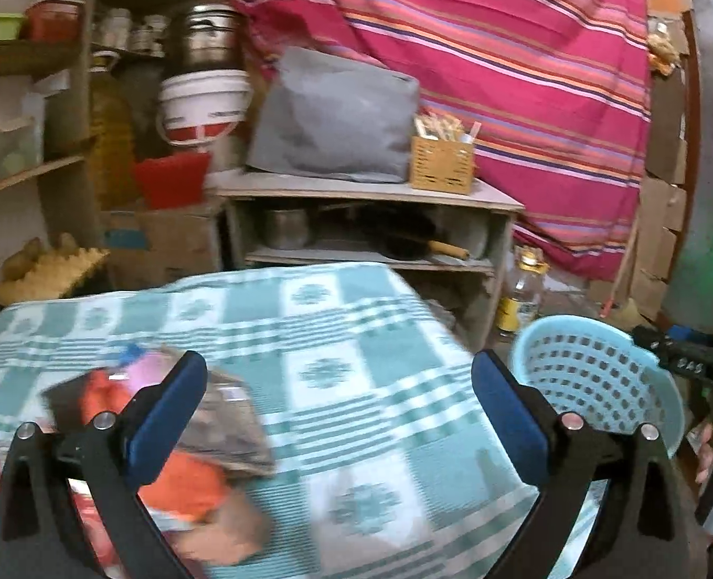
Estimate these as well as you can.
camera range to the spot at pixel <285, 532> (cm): 17.4
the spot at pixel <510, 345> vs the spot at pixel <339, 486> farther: spot at pixel <510, 345>
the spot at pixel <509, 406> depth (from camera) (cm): 8.1
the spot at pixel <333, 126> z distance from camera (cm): 75.0
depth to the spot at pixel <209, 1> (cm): 74.8
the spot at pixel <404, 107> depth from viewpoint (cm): 71.9
